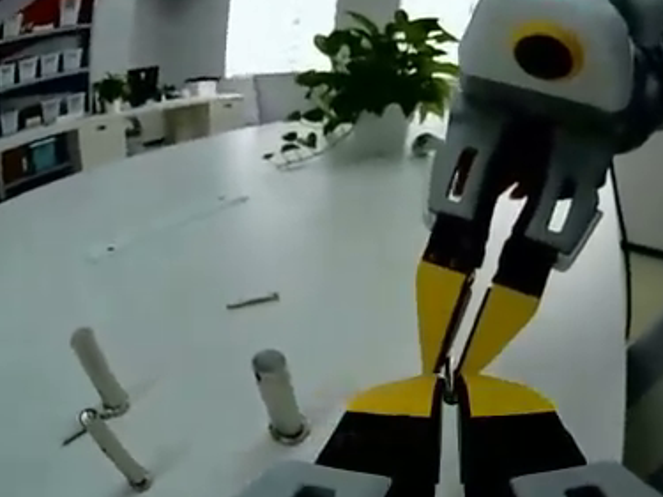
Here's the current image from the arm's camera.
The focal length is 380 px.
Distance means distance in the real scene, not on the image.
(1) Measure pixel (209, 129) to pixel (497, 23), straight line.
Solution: 3450 millimetres
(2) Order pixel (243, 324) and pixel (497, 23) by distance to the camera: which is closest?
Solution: Pixel (497, 23)
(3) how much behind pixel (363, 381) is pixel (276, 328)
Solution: 61 millimetres
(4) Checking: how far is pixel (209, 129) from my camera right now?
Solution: 3194 millimetres
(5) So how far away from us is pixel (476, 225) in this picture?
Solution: 149 millimetres
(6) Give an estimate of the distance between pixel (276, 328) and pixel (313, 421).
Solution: 107 millimetres
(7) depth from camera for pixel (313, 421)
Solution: 234 millimetres
